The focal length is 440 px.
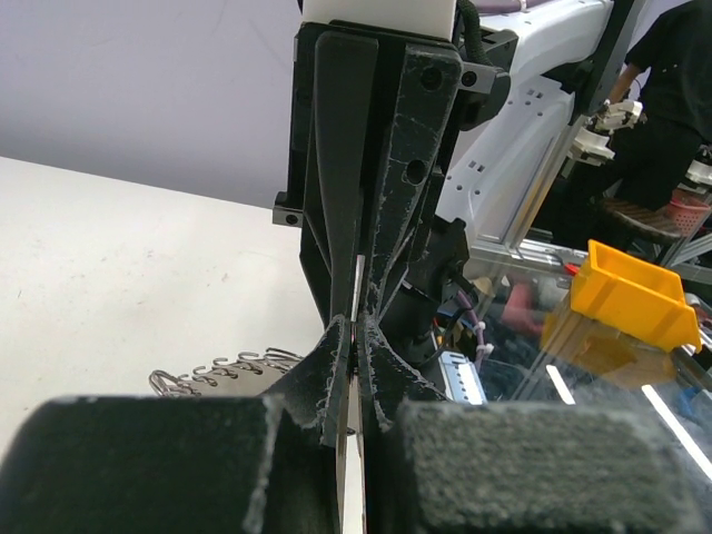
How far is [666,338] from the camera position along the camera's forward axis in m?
0.62

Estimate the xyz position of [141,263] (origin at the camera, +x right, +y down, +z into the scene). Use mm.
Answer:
(-248, -9, 502)

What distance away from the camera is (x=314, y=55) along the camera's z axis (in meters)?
0.16

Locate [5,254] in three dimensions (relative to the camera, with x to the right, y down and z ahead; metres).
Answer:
(-0.373, -0.018, 0.457)

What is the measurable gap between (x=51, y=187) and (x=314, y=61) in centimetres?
58.7

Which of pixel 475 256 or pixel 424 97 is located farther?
pixel 475 256

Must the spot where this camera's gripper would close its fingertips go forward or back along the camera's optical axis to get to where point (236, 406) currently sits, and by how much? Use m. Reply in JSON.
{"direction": "back", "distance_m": 0.107}

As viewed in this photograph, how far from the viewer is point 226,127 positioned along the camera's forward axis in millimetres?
675

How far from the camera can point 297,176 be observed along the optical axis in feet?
0.68

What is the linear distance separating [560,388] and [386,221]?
1.424 ft

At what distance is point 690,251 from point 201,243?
204.5cm

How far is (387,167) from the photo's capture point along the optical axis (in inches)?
6.29

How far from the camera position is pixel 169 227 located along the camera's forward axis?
578 millimetres

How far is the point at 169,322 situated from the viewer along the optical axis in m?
0.44

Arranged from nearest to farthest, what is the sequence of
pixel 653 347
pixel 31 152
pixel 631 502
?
pixel 631 502
pixel 653 347
pixel 31 152

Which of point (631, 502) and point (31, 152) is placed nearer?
point (631, 502)

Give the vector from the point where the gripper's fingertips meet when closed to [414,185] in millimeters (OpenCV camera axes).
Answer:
(21, -50, 13)

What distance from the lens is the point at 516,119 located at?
0.44m

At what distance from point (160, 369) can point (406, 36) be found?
1.128 ft

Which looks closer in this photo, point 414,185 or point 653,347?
point 414,185

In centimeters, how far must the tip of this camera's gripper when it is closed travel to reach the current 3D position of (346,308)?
1.3

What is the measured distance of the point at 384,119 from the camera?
16.0cm

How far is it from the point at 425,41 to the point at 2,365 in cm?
40.0

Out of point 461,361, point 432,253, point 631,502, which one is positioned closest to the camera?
point 631,502

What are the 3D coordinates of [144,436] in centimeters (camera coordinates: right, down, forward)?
(-1.6, 1.2, 3.2)

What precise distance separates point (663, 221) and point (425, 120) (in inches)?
73.16

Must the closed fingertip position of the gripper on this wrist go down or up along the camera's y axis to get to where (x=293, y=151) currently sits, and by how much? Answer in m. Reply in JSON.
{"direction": "up", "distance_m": 0.071}
